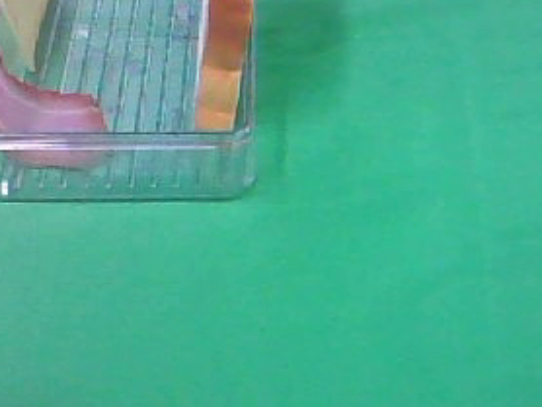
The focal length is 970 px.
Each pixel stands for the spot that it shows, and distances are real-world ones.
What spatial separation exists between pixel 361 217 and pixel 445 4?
0.161 meters

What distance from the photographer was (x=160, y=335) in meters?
0.411

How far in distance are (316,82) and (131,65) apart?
99mm

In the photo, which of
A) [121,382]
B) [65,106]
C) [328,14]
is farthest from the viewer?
[328,14]

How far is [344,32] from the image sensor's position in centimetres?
53.2

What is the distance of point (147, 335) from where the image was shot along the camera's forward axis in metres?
0.411

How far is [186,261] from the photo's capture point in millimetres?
435

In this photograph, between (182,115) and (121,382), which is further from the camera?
(182,115)

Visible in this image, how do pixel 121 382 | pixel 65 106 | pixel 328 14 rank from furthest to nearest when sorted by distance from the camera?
pixel 328 14 → pixel 65 106 → pixel 121 382

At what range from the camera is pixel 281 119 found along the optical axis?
49.1 cm

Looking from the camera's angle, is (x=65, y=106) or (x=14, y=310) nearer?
(x=14, y=310)

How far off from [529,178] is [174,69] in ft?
0.627

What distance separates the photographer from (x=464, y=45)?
0.523 m

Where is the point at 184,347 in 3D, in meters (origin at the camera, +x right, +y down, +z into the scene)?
(-0.036, 0.060, 0.407)

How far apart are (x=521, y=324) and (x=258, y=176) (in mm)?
141

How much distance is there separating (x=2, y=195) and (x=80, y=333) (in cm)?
8.9

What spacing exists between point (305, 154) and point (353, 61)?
71 millimetres

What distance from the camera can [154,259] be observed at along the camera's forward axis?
0.437m

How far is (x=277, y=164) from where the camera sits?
0.472 meters

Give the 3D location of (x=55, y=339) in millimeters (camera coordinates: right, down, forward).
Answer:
(-91, 57, 411)

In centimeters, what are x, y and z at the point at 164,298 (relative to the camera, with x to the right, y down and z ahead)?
(-4.6, 4.2, 42.3)

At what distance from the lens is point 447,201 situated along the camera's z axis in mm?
455

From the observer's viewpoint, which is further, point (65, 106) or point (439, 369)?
point (65, 106)
